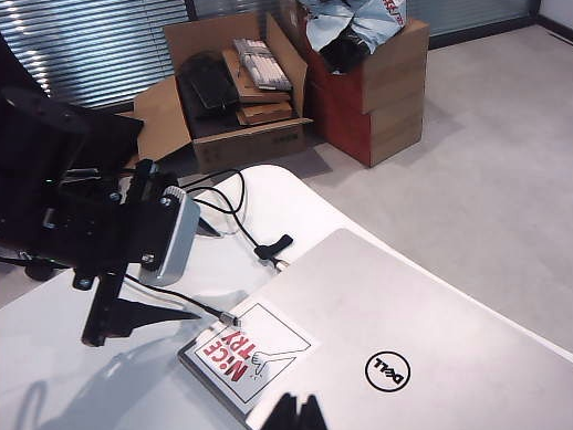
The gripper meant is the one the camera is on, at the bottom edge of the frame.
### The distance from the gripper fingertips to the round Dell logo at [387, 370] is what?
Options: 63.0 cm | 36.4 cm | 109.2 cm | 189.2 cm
36.4 cm

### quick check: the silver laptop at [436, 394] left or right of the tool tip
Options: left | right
right

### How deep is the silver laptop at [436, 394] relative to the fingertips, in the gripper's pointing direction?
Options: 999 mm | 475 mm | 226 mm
226 mm

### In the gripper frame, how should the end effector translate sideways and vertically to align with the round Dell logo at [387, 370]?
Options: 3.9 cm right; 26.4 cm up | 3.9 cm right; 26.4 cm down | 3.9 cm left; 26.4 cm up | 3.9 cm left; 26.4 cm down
3.9 cm right; 26.4 cm down

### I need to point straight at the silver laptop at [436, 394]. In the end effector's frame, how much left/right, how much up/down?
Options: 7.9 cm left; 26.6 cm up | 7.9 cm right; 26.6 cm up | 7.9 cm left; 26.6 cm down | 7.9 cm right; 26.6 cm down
7.9 cm right; 26.6 cm down

